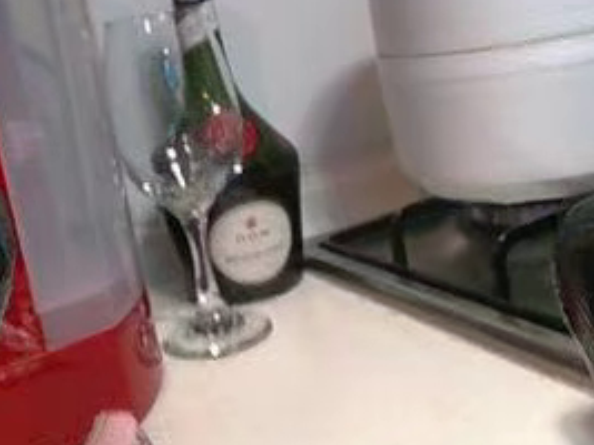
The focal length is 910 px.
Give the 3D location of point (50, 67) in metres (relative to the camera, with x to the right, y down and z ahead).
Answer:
(-0.122, -0.076, 0.433)

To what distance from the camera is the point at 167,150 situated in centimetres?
55.7

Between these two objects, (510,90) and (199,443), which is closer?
(199,443)

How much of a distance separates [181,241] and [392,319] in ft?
0.450

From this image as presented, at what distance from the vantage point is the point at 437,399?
434mm

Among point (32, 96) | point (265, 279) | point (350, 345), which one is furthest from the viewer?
point (265, 279)

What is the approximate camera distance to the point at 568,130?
531mm

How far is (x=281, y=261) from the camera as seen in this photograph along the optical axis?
608mm

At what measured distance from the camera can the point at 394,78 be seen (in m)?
0.585

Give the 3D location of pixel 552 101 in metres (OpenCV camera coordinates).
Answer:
(0.146, -0.070, 0.527)

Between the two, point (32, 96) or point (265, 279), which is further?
point (265, 279)

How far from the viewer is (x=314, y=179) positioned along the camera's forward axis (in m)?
0.748

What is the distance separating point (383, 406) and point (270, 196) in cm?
19.6

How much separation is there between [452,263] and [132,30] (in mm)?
248

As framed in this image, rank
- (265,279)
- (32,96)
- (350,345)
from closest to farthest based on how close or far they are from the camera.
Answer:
(32,96)
(350,345)
(265,279)

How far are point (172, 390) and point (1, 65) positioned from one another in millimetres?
199

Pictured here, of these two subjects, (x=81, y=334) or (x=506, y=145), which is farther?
(x=506, y=145)

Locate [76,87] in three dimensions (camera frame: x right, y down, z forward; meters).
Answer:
(-0.114, -0.069, 0.455)

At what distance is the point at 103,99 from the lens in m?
0.491

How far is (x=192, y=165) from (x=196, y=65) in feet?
0.281

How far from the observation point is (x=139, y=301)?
0.484 metres

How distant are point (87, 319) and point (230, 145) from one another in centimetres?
16.6

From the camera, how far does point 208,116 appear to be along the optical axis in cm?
57.9
